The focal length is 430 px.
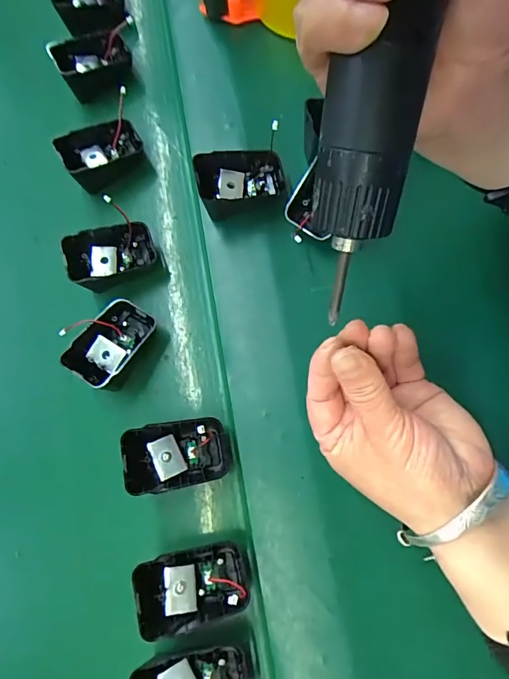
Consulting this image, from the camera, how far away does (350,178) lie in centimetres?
15.4

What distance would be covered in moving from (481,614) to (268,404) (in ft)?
0.552

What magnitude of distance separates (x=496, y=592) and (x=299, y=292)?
0.218 m

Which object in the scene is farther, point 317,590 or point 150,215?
point 150,215

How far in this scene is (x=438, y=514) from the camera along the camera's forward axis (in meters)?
0.200

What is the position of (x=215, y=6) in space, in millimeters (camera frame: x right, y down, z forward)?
(-36, -304, 391)

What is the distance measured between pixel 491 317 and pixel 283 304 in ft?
0.519

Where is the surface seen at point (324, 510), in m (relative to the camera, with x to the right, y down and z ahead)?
(0.048, 0.118, 0.294)

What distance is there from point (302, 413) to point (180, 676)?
0.597 ft

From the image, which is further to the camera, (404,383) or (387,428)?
(404,383)

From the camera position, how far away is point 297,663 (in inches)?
10.64

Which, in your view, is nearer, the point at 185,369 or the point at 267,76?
the point at 185,369

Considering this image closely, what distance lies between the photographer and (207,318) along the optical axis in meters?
0.347

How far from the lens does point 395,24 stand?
0.129 metres

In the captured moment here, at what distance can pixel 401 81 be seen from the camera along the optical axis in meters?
0.139

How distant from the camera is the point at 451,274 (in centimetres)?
32.5

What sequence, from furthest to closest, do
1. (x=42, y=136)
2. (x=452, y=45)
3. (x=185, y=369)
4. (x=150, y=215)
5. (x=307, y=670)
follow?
(x=42, y=136)
(x=150, y=215)
(x=185, y=369)
(x=307, y=670)
(x=452, y=45)

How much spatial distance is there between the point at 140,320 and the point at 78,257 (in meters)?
0.068

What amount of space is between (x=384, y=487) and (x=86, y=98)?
0.424m

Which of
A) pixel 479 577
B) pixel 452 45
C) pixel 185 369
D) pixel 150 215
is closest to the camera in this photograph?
pixel 452 45

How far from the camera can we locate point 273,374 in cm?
31.9

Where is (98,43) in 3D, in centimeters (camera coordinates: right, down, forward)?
(-14.6, -27.8, 40.2)

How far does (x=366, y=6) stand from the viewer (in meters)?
0.125
